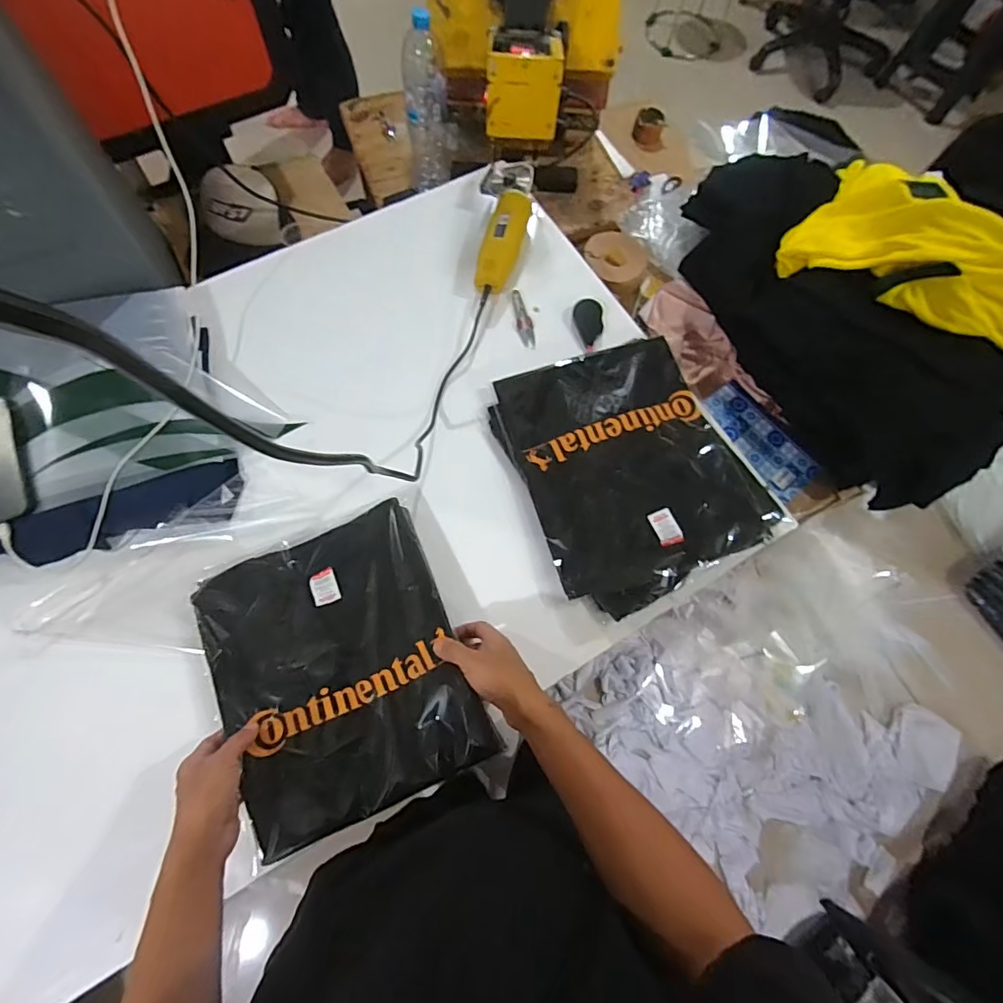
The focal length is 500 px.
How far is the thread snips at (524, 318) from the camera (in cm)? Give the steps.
Opposite edges: (518, 290), (528, 348)
Actual size ≈ 9.4 cm
Apparent size = sqrt((528 - 518)^2 + (348 - 290)^2) = 59 px
Depth = focal length * actual size / apparent size = 500 * 9.4 / 59 = 79.7 cm
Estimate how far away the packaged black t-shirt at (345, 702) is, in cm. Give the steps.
Opposite edges: (278, 550), (384, 811)
Actual size ≈ 33.5 cm
Apparent size = sqrt((384 - 278)^2 + (811 - 550)^2) = 282 px
Depth = focal length * actual size / apparent size = 500 * 33.5 / 282 = 59.4 cm
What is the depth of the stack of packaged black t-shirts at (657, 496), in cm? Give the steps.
Opposite edges: (542, 367), (667, 594)
Actual size ≈ 36.0 cm
Apparent size = sqrt((667 - 542)^2 + (594 - 367)^2) = 259 px
Depth = focal length * actual size / apparent size = 500 * 36.0 / 259 = 69.5 cm
